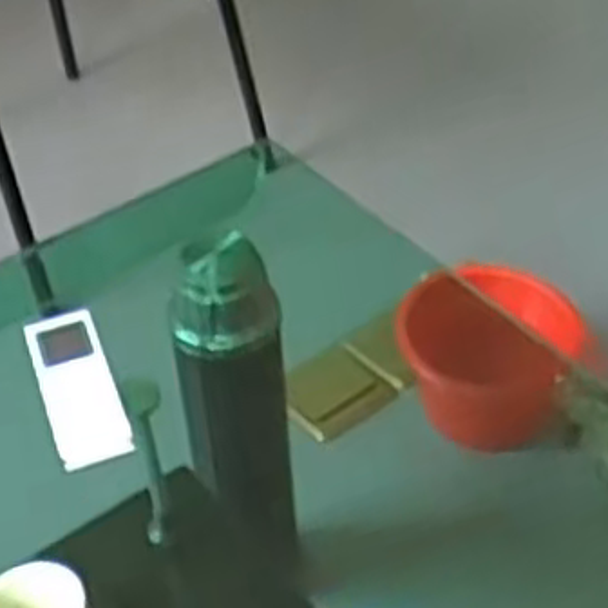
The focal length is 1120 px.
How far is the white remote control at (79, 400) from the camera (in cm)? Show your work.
Opposite edges: (55, 315), (100, 462)
Actual size parallel to the image plane ≈ 10.0 cm
Size in pixels = √((100 - 55)² + (462 - 315)²) = 154 px
Distance from the camera = focal length · actual size / size in pixels = 1120 · 10.0 / 154 = 72.7 cm
